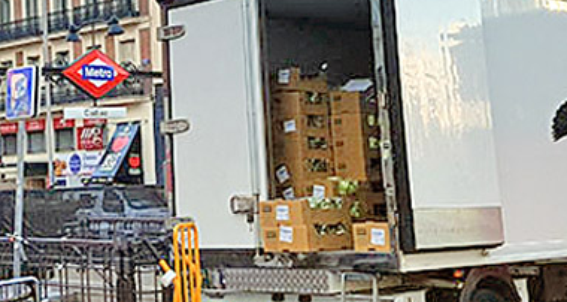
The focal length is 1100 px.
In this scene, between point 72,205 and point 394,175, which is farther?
point 72,205

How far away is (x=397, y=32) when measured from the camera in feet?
26.6

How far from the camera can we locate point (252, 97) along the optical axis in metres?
8.72

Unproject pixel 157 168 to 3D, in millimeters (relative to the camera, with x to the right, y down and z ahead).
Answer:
(-4615, 636, 40368)

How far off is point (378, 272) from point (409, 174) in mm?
741

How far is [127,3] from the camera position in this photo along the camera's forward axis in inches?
1903

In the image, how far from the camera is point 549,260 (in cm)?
972

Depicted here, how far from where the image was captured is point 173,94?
360 inches

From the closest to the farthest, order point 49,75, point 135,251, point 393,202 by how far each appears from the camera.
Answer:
point 393,202 < point 135,251 < point 49,75

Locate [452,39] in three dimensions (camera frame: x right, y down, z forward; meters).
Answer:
(1.27, -0.85, 8.59)

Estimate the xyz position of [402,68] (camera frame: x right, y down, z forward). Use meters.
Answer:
(0.84, -0.60, 8.10)

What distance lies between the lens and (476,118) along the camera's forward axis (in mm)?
8704

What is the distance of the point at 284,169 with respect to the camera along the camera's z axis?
351 inches

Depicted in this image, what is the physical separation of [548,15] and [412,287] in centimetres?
282

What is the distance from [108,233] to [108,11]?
2999cm

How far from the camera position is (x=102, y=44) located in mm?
49341

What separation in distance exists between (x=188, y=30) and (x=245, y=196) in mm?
1471

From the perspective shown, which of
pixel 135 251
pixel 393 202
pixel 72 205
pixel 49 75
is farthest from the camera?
pixel 72 205

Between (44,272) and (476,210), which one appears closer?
(476,210)

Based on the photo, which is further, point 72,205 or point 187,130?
point 72,205

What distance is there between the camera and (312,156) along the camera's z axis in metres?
9.04

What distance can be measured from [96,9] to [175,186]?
137 ft

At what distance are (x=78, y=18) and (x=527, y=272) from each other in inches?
1695
